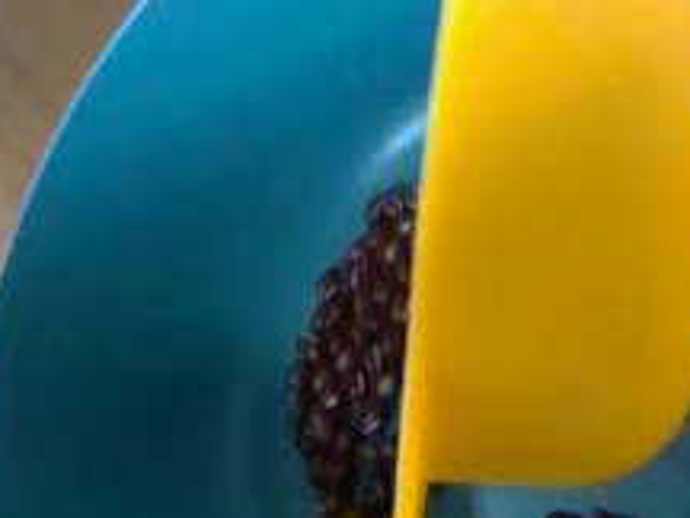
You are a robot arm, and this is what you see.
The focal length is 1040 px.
**Checking: how far is the surface at [183, 75] from the surface at [308, 302]? Reply in plain English.**
Taking depth into account, the surface at [183, 75] and the surface at [308, 302] are 5.8 cm apart.

**Is distance camera to the surface at [311, 490] smaller than 30 cm? Yes or no?**
yes

**What is the distance between the camera and the surface at [372, 107]? Reply in plain English.**
The surface at [372, 107] appears at a camera distance of 22.9 cm.

**Is the surface at [368, 87] nearer than 9 cm to the camera or not? Yes or no?**
no

**What distance is the surface at [308, 302] from the camera at? Reply in plain English.**
Looking through the camera, the surface at [308, 302] is about 24.2 cm away.

**Estimate how far from the lens the surface at [218, 516] is. Reply in plain English.**
From the lens, the surface at [218, 516] is about 22.0 cm away.

**Could you work out the distance between the surface at [218, 516] and the surface at [311, 490]? Reply in plain English.**
The distance of the surface at [218, 516] from the surface at [311, 490] is about 2.0 cm.

